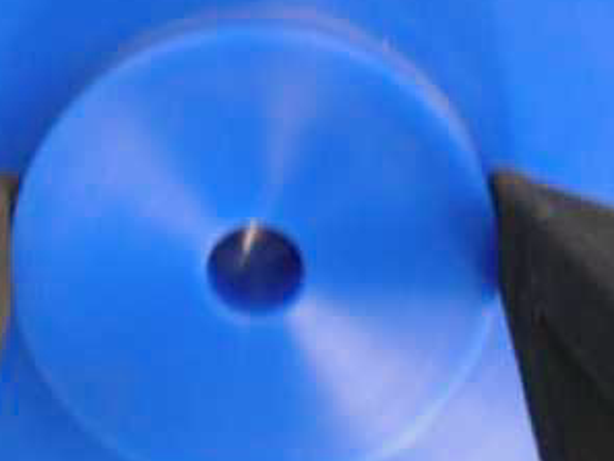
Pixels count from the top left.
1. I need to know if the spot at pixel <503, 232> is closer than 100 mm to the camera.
no
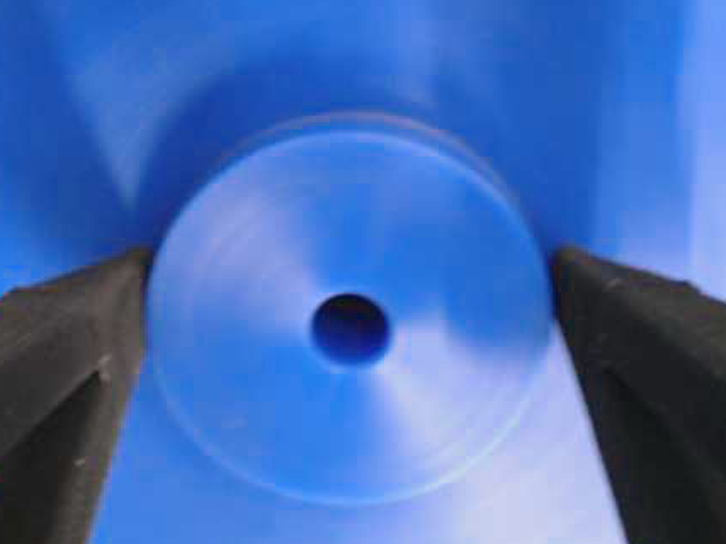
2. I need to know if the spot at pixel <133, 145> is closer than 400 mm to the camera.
yes
